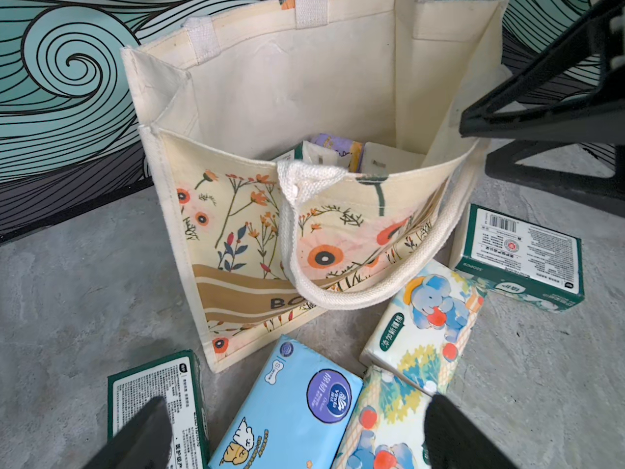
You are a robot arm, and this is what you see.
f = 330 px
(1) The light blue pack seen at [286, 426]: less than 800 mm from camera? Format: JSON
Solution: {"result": true}
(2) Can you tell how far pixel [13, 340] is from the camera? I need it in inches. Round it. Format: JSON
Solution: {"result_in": 16}
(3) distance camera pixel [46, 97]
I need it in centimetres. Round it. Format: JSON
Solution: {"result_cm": 41}
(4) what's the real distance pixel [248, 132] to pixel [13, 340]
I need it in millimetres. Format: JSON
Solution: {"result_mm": 388}
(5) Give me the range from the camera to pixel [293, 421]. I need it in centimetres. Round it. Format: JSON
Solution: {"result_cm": 33}
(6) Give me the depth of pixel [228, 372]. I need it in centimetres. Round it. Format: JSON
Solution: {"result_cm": 40}
